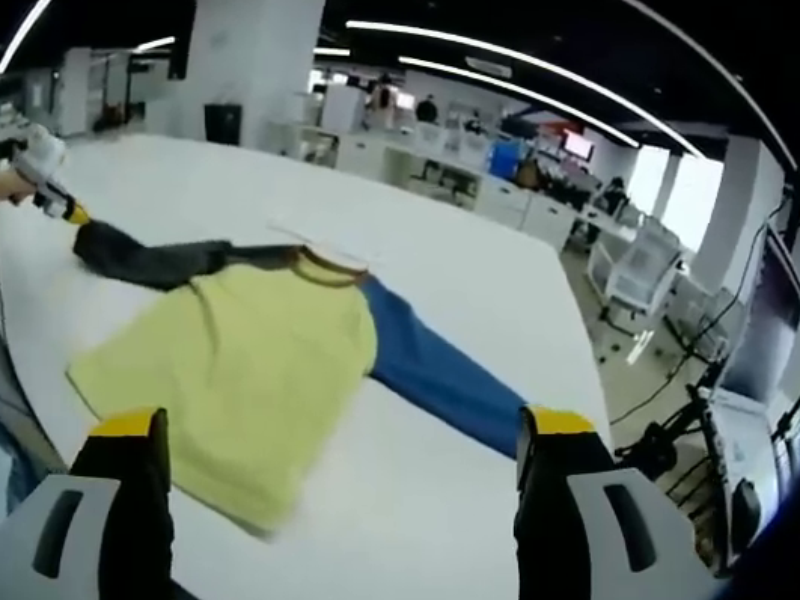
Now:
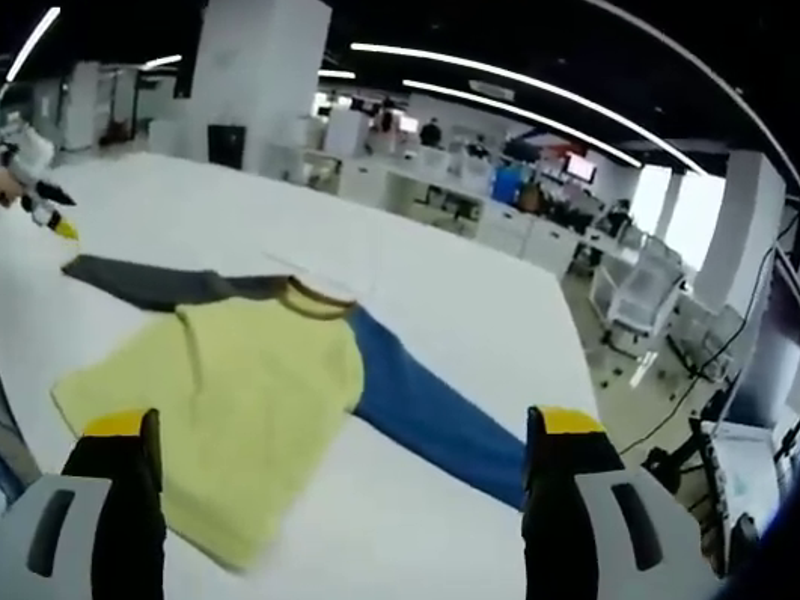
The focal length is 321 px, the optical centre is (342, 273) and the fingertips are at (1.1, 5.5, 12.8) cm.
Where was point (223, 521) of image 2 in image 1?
[243, 483]
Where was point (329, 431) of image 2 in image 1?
[346, 394]
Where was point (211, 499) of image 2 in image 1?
[231, 462]
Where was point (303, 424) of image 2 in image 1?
[322, 387]
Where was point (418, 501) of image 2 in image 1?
[436, 460]
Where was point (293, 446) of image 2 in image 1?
[311, 409]
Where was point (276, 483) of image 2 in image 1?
[295, 445]
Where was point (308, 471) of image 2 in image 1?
[326, 433]
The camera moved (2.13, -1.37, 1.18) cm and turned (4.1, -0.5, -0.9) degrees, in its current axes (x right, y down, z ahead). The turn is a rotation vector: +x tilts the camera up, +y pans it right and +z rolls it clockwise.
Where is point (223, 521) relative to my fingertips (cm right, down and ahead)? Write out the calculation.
Same point in image 1: (243, 483)
Lens distortion: too large to triangulate
Depth by eye ≈ 19.2 cm
Right of the camera ≈ -9.9 cm
Down from the camera ≈ 20.6 cm
Offset = (right, down, depth) − fingertips = (-9.9, 20.6, 19.2) − (1.1, 5.5, 12.8) = (-11.0, 15.1, 6.4) cm
Between the fingers? no
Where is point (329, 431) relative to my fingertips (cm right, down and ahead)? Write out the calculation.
Same point in image 1: (346, 394)
Lens distortion: too large to triangulate
Depth by eye ≈ 31.0 cm
Right of the camera ≈ -1.4 cm
Down from the camera ≈ 16.9 cm
Offset = (right, down, depth) − fingertips = (-1.4, 16.9, 31.0) − (1.1, 5.5, 12.8) = (-2.5, 11.4, 18.2) cm
Between the fingers? no
